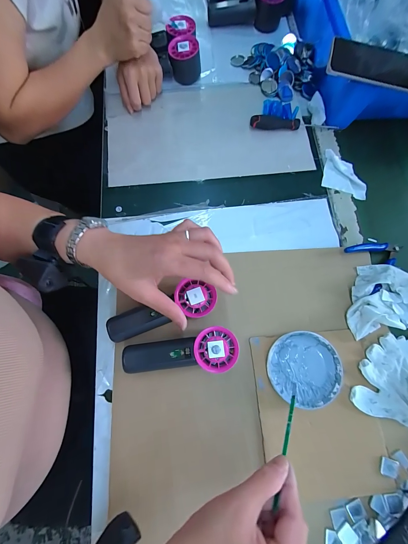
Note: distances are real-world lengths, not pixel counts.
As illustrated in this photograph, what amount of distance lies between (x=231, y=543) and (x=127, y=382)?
0.702 ft

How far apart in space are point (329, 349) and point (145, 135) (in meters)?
0.486

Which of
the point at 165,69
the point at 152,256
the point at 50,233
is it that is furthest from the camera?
the point at 165,69

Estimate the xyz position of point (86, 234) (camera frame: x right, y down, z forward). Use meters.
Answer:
(-0.137, -0.044, 0.282)

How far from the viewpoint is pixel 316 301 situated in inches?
15.05

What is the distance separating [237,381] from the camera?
1.155 feet

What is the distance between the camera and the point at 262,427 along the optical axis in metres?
0.324

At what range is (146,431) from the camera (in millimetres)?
325

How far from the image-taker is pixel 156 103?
0.482m

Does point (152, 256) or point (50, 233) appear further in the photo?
point (50, 233)

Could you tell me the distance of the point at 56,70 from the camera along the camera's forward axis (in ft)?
1.320

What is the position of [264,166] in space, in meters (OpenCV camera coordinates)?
(0.111, -0.194, 0.445)

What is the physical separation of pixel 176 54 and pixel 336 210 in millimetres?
406

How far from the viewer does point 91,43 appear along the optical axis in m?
0.396

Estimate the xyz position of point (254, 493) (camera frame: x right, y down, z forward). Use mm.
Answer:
(44, 193, 210)

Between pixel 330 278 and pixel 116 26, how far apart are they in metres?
0.532

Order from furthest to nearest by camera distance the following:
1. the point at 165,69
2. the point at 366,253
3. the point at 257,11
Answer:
the point at 257,11, the point at 165,69, the point at 366,253

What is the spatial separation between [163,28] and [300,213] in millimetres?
429

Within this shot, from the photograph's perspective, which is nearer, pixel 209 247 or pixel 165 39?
pixel 209 247

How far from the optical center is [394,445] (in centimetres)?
32.9

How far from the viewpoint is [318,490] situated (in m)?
0.310

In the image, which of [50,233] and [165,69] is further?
[165,69]

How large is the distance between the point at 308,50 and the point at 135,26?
1.133ft
